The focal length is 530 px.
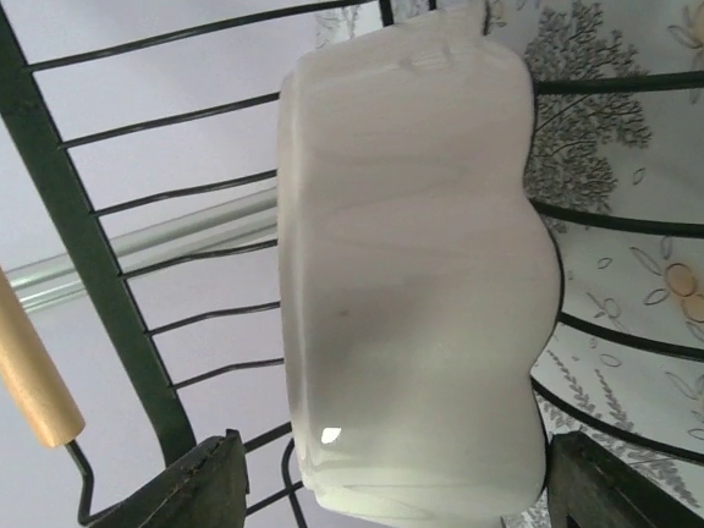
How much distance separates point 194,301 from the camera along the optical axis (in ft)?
1.520

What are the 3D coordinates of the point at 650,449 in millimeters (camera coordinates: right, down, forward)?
(95, 59, 161)

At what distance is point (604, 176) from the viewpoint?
0.477 ft

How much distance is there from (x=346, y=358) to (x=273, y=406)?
37.3 cm

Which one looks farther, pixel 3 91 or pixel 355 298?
pixel 3 91

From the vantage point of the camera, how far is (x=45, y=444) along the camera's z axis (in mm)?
215

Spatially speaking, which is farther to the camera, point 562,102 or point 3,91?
point 3,91

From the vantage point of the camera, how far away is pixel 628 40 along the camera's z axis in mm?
122

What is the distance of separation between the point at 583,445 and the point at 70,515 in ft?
1.392

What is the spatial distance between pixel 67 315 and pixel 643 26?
463mm

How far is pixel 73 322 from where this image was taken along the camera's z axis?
451mm

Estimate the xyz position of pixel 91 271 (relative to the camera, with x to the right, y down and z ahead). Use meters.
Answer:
(-0.096, 0.003, 0.201)

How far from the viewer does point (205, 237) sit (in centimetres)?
48.0

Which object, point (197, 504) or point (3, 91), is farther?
point (3, 91)

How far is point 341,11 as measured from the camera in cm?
30.9

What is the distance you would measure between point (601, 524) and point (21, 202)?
0.423 m

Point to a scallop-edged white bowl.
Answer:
[414, 284]

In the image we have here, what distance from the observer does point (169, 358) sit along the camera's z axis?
0.442 meters
